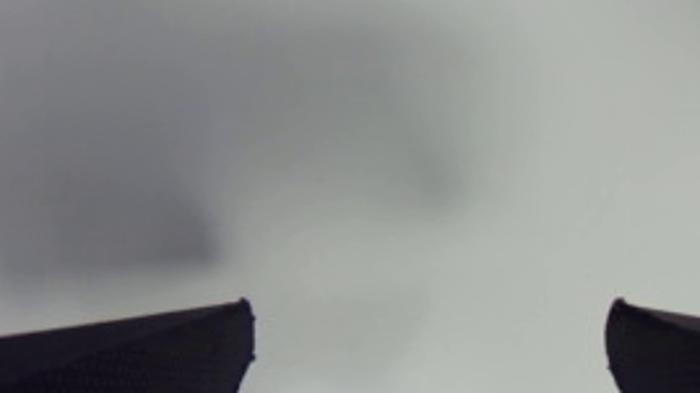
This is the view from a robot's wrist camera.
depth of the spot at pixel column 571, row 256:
17.1 cm.
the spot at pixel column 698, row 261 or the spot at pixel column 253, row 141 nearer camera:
The spot at pixel column 253, row 141.
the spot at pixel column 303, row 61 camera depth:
15.8 cm.
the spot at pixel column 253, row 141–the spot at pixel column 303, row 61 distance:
2.6 cm.
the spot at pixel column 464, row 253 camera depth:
16.3 cm.
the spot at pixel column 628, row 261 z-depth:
17.6 cm.
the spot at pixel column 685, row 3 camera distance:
19.8 cm.
